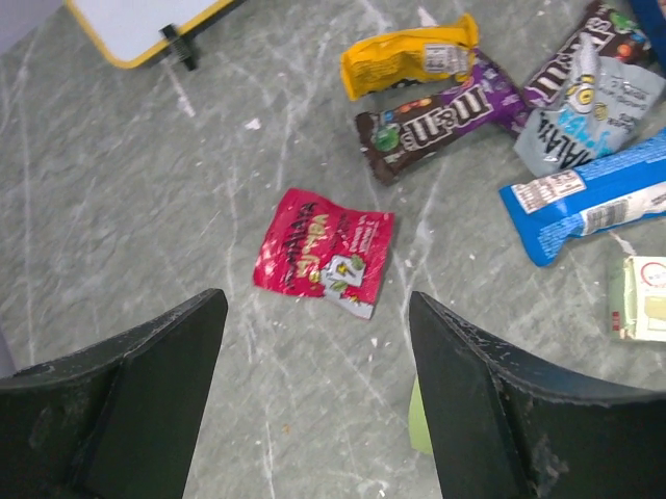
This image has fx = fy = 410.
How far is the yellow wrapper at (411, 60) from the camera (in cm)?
32.1
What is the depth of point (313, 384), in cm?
32.7
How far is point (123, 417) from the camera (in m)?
0.081
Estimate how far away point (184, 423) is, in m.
0.114
